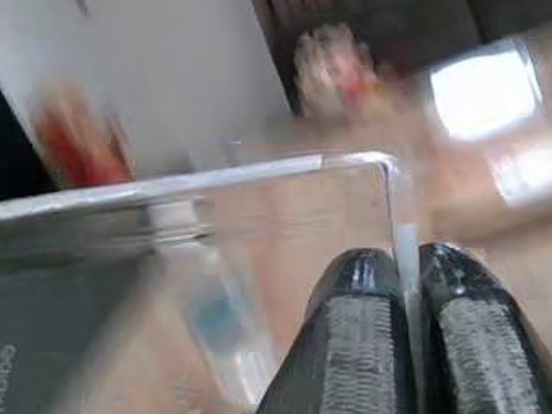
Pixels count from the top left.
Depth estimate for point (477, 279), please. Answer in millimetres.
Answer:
77 millimetres.
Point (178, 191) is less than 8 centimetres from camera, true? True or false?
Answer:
False.
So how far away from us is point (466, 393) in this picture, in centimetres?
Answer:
6.1 centimetres.
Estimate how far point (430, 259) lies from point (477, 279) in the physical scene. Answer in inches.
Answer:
0.5 inches.
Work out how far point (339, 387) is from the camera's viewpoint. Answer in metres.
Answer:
0.062 metres.
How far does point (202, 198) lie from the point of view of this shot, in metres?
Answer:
0.117 metres.
